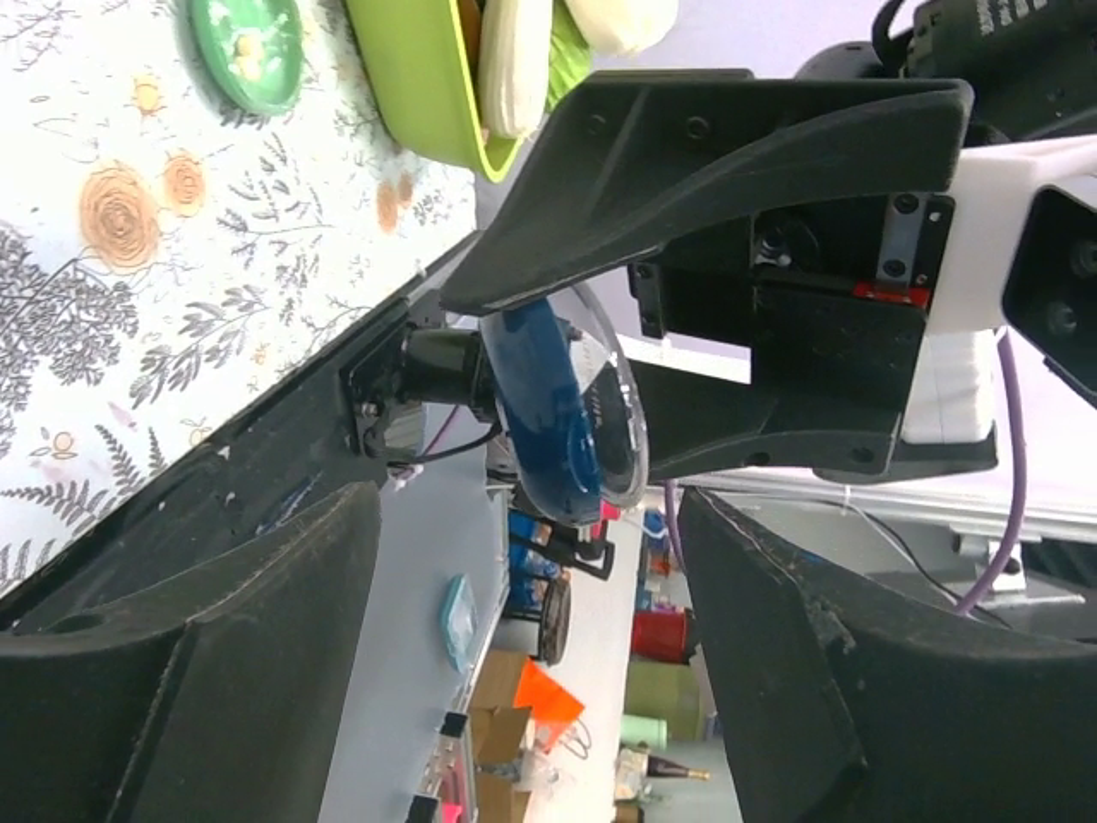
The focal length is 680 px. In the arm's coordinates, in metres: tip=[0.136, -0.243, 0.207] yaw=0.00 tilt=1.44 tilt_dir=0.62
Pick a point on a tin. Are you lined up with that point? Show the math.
Tin: pixel (552, 408)
Going straight down, the gripper lands: left of the image
Gap right in the image: about 0.013 m
Gap up in the image: about 0.017 m
Image right, in the arm's axes = (cos(yaw), sin(yaw)) = (cos(0.00), sin(0.00)) = (1.000, 0.000)
Image up, in the arm's axes = (-sin(yaw), cos(yaw)) = (0.000, 1.000)
Move = gap right * image right + gap up * image up = 0.013 * (1.000, 0.000) + 0.017 * (0.000, 1.000) = (0.013, 0.017) m
Target = tip + move = (0.136, -0.243) + (0.013, 0.017) = (0.149, -0.226) m
Distance to move = sqrt(0.013^2 + 0.017^2) = 0.021 m
Lined up (within 0.02 m)? 0.021 >= 0.02, so no
